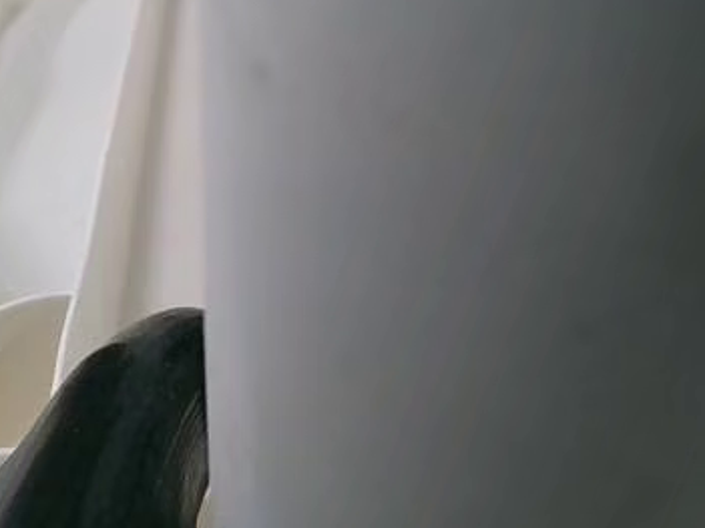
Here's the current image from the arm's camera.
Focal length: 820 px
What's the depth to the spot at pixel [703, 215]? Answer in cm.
5.0
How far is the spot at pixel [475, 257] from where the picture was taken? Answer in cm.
5.5
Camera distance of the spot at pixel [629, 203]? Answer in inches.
2.0
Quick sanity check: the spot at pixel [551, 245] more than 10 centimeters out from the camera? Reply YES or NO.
NO
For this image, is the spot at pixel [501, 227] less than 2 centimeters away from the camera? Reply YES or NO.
NO
